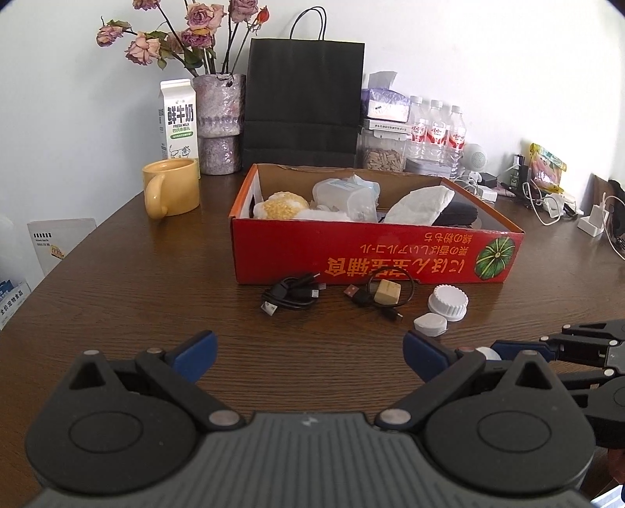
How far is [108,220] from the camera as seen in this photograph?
40.8 cm

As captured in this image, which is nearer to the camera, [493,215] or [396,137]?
[493,215]

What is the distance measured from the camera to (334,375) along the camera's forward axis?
0.651 feet

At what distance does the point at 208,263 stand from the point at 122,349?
14.3 centimetres

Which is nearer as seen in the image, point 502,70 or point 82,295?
point 82,295

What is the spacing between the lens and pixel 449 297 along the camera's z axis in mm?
258

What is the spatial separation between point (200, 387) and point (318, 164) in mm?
557

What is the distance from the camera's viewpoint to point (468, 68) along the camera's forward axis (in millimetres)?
599

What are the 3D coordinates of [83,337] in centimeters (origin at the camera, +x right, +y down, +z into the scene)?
(-20.5, 6.9, 19.8)

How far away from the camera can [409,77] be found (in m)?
0.626

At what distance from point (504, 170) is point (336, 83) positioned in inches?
24.15

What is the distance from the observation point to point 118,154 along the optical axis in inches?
26.94

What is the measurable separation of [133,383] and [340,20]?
0.805m

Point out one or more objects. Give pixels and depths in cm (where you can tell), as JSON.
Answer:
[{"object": "black cable", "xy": [291, 297]}, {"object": "red cardboard box", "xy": [374, 258], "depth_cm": 27.4}, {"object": "black paper bag", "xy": [302, 106], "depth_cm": 57.2}, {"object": "yellow mug", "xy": [172, 188], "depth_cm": 40.0}, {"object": "milk carton", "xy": [177, 117], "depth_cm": 51.1}, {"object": "beige block", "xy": [386, 293], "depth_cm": 26.0}]

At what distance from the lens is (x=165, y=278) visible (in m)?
0.285

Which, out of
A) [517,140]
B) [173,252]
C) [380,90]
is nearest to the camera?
[173,252]

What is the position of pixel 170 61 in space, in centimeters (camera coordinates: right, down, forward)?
(-36.7, -52.3, 56.8)

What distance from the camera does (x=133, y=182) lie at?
733 mm
